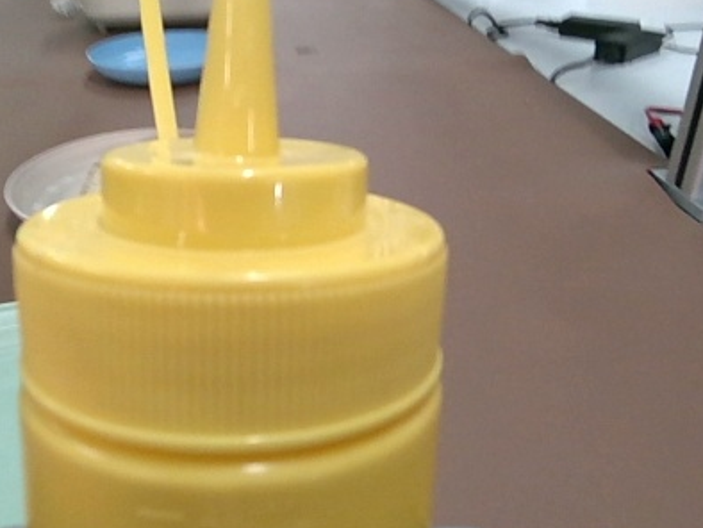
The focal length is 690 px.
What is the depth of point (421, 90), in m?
0.807
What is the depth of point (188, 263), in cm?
7.6
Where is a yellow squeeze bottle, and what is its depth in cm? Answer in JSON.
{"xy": [232, 309], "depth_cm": 7.3}
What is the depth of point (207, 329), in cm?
7.4
